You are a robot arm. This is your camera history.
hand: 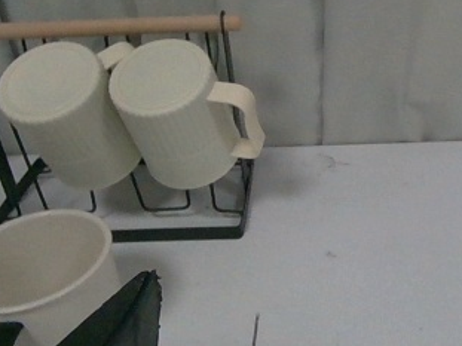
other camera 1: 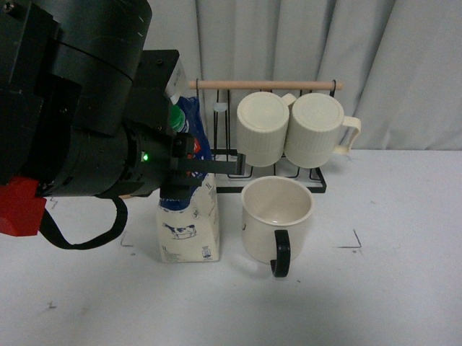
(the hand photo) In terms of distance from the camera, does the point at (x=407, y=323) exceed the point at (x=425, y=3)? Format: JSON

{"value": false}

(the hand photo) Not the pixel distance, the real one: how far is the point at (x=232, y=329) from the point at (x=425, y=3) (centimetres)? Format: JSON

{"value_cm": 31.6}

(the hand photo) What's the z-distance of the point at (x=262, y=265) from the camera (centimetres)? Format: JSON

{"value_cm": 48.6}

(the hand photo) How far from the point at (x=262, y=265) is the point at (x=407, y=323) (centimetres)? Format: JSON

{"value_cm": 12.7}

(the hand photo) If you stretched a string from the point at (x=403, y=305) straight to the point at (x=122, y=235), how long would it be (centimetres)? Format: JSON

{"value_cm": 24.7}

